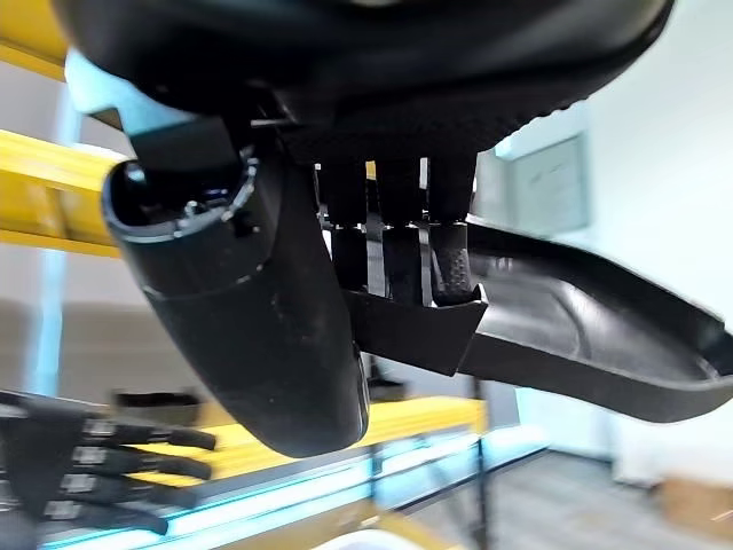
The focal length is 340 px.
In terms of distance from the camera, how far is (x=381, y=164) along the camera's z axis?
95 millimetres

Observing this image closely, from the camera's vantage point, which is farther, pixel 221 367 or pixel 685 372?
pixel 685 372

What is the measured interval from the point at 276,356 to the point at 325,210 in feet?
0.174

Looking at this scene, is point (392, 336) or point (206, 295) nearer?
point (206, 295)

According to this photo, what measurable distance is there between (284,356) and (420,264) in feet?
0.159

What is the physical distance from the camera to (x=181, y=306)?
6.0 centimetres

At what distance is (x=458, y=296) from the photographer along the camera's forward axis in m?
0.100

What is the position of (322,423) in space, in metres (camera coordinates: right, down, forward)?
(-0.011, 0.035, 0.089)

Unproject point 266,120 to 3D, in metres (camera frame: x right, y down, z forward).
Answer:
(-0.016, -0.026, 0.055)

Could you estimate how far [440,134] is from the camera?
0.061 metres

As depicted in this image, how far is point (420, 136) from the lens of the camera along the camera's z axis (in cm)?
6.2

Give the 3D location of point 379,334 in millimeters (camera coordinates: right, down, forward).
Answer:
(4, 15, 106)

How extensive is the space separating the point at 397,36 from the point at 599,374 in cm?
15.7

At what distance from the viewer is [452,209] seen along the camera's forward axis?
99 millimetres

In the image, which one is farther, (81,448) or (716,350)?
(81,448)

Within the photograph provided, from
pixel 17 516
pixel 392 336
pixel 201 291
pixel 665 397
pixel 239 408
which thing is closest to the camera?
pixel 201 291

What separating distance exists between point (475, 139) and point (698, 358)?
0.230 m

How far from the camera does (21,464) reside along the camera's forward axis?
0.233 metres

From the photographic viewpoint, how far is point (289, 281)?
0.204 ft

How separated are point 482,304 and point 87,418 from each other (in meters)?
0.310

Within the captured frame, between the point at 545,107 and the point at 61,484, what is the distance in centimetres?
35.1

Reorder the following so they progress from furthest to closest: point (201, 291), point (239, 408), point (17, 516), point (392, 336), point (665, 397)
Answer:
point (17, 516) > point (665, 397) > point (392, 336) > point (239, 408) > point (201, 291)

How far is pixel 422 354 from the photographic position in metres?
0.111
